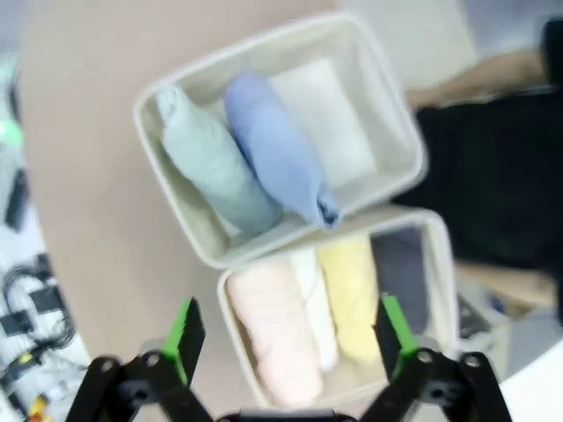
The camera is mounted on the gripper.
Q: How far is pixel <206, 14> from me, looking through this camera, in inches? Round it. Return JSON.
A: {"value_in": 17}
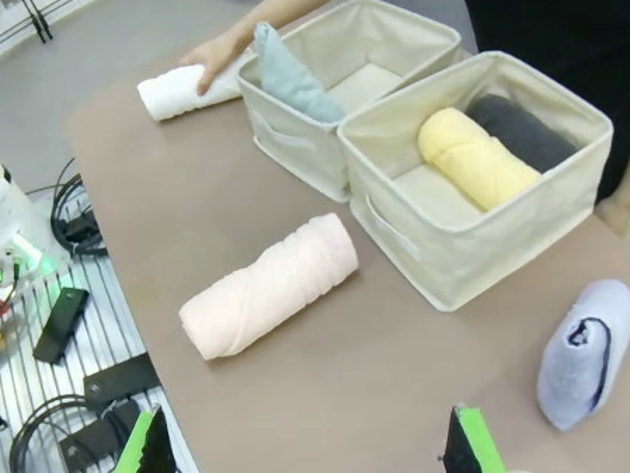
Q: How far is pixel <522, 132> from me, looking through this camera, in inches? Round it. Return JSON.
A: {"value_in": 25}
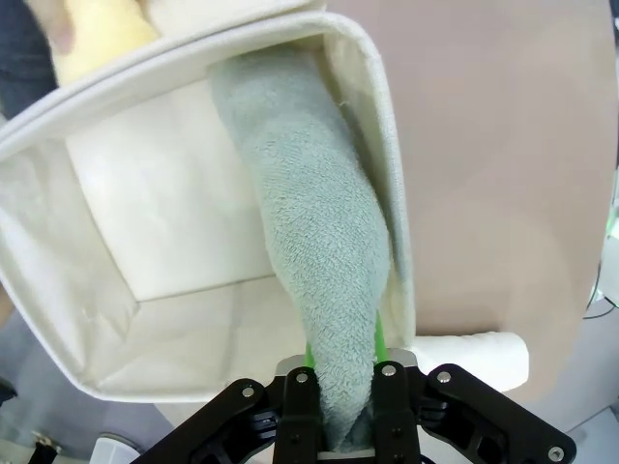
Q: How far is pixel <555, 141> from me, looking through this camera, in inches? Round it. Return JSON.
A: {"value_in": 12}
